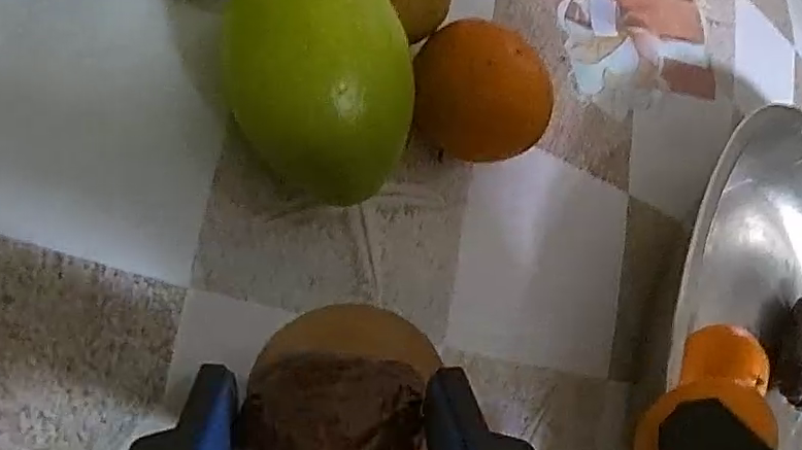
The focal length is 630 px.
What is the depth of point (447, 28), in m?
0.141
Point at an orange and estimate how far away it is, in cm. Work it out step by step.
Position in the image: (480, 83)
Edges: (483, 20), (483, 161)
Span in pixels = 161 - 20 = 141 px
Real span ≈ 3.3 cm
Distance = focal length × real span / span in pixels = 630 × 3.3 / 141 = 14.7 cm
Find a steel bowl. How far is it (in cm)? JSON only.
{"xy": [778, 232], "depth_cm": 23.9}
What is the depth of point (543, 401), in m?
0.167
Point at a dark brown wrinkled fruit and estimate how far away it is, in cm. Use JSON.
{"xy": [326, 427], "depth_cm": 10.7}
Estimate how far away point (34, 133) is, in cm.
11.9
